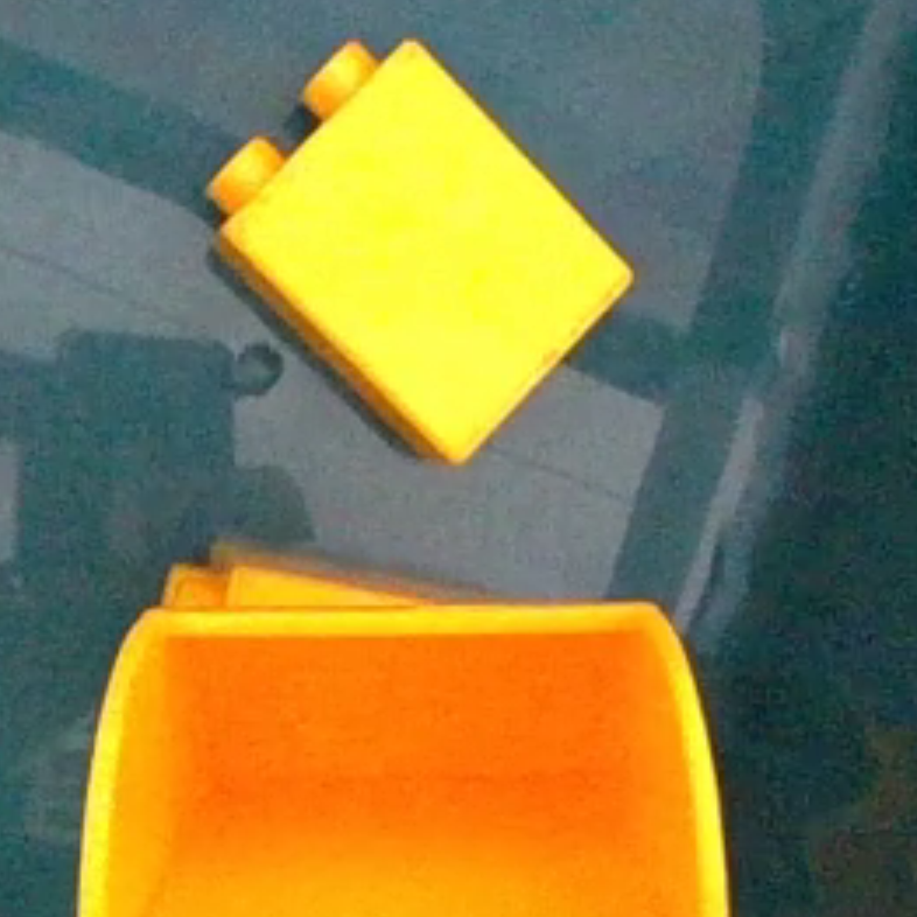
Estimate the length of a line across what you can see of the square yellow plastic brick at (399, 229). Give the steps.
Actual span ≈ 3.9 cm
Endpoints: (306, 136), (546, 376)
Span in the image = √((546 − 306)² + (376 − 136)²) = 339 px
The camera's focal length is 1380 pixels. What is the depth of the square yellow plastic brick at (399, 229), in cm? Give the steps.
Distance from the camera = focal length × actual span / span in the image = 1380 × 3.9 / 339 = 15.9 cm
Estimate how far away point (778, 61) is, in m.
0.183
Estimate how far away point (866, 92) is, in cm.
18.5
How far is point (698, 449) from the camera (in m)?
0.185
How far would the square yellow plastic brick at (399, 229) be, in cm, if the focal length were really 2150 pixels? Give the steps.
Distance from the camera = focal length × actual span / span in the image = 2150 × 3.9 / 339 = 24.7 cm
